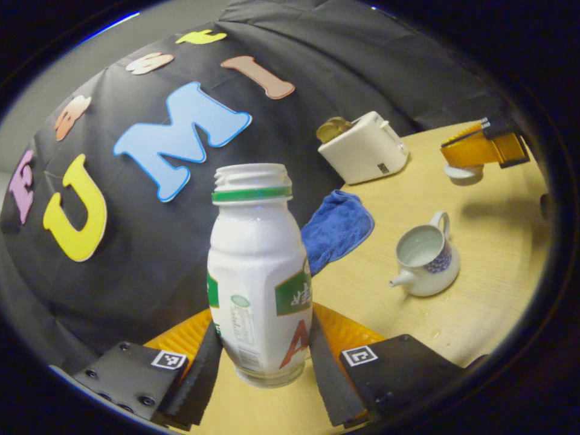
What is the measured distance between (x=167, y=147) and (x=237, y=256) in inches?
19.56

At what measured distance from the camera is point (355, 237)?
38.6 centimetres

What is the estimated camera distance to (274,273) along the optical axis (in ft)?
0.258

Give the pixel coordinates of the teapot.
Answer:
(425, 257)

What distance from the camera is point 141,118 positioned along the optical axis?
0.359m

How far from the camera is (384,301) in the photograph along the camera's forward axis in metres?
0.226

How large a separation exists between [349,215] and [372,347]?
400 mm

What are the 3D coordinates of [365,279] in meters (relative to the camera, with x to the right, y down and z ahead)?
(0.131, 0.115, 0.289)

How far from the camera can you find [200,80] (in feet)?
1.367

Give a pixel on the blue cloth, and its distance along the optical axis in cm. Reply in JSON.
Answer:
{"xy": [337, 226], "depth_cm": 44.7}

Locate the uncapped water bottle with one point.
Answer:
[258,272]

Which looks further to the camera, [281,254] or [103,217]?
[103,217]

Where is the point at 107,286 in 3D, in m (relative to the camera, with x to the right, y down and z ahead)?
(-0.582, 0.262, 0.368)

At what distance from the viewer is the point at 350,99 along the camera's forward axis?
0.576 metres

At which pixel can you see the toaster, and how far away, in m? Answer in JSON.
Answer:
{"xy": [364, 148], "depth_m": 0.443}

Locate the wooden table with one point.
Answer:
[482,302]

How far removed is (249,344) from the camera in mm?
81

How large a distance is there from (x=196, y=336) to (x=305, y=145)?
587 mm

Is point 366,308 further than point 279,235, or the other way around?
point 366,308

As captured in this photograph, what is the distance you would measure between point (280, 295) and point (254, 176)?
62 millimetres

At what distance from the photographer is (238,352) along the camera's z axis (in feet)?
0.280

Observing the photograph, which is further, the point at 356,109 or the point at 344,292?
the point at 356,109
